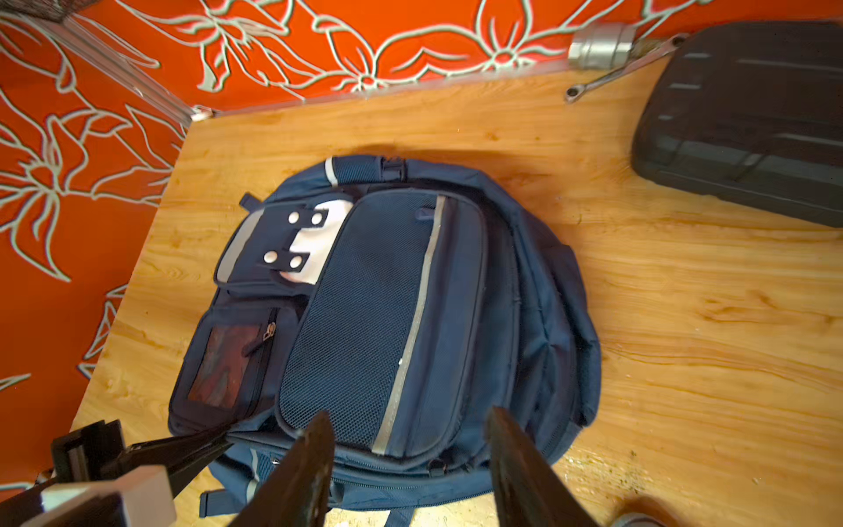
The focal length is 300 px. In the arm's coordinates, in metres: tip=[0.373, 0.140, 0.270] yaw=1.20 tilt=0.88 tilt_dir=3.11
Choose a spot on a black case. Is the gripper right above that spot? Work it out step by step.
Black case: at (753, 128)
Where the gripper would land: (482, 389)
Offset right in the picture ≈ 0.231 m
Offset up in the picture ≈ 0.187 m
Picture right, in the arm's axes = (cos(yaw), sin(yaw)) = (cos(1.20), sin(1.20)) = (0.362, 0.932)
Picture up, in the arm's axes = (-sin(yaw), cos(yaw)) = (-0.932, 0.362)
Move = offset right · picture right + offset up · picture up = 0.231 · (0.362, 0.932) + 0.187 · (-0.932, 0.362) = (-0.091, 0.283) m
Target = tip + move = (0.373, 0.140) + (-0.091, 0.283) = (0.282, 0.423) m
Length of the move = √((-0.091)² + 0.283²) = 0.297 m
Lined up (within 0.02 m)? 0.297 ≥ 0.02, so no
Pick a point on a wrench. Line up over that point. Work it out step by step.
Wrench: at (610, 77)
Where the gripper would land: (482, 389)
Offset right in the picture ≈ 0.170 m
Offset up in the picture ≈ 0.329 m
Picture right, in the arm's axes = (cos(yaw), sin(yaw)) = (cos(1.20), sin(1.20)) = (0.362, 0.932)
Picture up, in the arm's axes = (-sin(yaw), cos(yaw)) = (-0.932, 0.362)
Move = offset right · picture right + offset up · picture up = 0.170 · (0.362, 0.932) + 0.329 · (-0.932, 0.362) = (-0.245, 0.278) m
Target = tip + move = (0.373, 0.140) + (-0.245, 0.278) = (0.128, 0.418) m
Length of the move = √((-0.245)² + 0.278²) = 0.371 m
Lined up before moving (within 0.02 m)? 0.371 ≥ 0.02, so no
